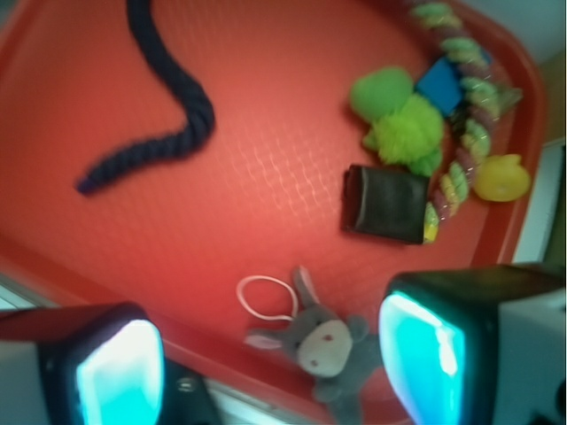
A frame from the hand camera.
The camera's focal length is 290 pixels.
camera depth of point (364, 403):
179 millimetres.
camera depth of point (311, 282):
182 millimetres.
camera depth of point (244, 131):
191 millimetres.
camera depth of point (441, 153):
182 millimetres.
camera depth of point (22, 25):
195 millimetres.
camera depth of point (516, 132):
186 millimetres.
